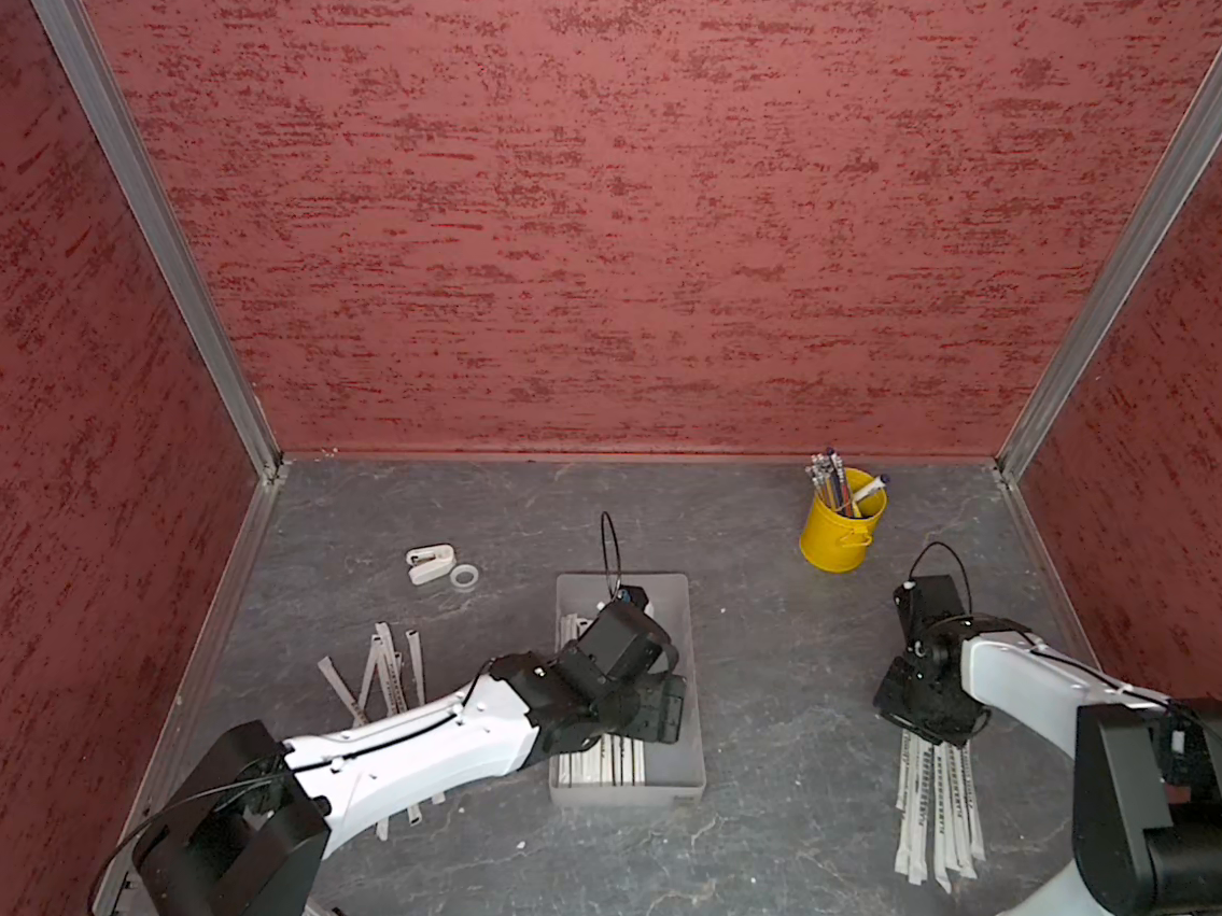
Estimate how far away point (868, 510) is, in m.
1.053
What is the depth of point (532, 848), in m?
0.858
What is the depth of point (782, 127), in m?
0.866
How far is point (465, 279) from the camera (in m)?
1.020
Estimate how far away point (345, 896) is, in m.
0.825
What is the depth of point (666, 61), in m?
0.814
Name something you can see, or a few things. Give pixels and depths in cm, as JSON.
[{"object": "pens in yellow cup", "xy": [826, 467], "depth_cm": 97.6}, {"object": "yellow pen holder cup", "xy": [836, 541], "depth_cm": 104.5}]
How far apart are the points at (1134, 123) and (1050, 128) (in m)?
0.094
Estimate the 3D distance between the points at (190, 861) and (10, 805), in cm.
42.0
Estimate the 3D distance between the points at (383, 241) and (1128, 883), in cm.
97.8
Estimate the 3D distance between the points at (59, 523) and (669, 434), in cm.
80.5
